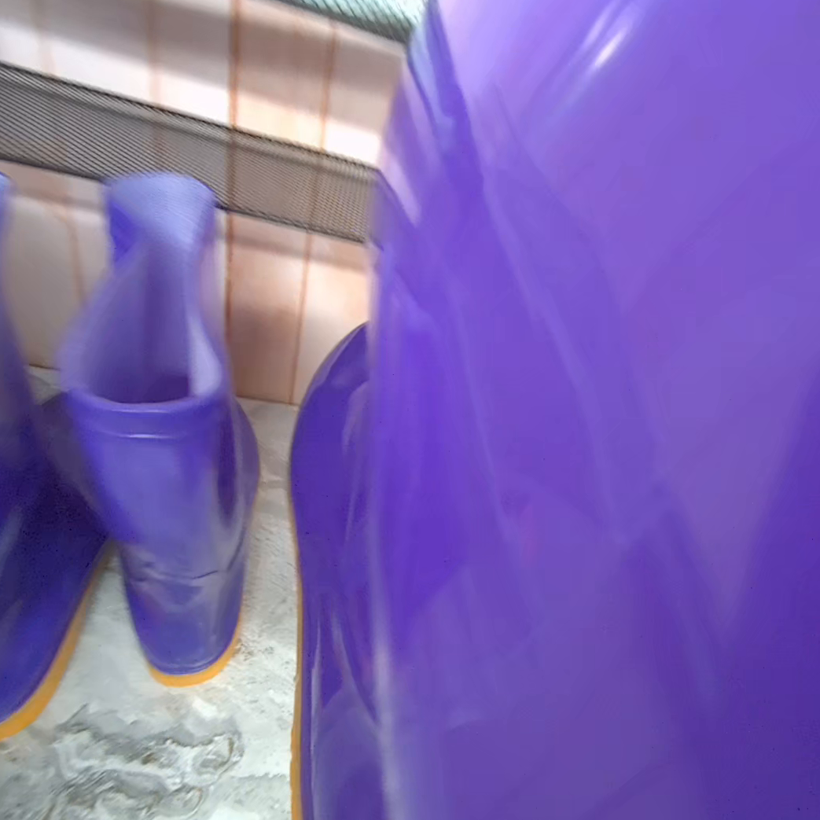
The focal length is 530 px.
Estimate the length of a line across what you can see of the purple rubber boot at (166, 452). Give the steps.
Real span ≈ 28.6 cm
Edges: (120, 180), (205, 679)
Span in the image = √((205 - 120)² + (679 - 180)²) = 506 px
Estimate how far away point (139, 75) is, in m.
0.360
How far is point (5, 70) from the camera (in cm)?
31.7
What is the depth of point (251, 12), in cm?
35.5
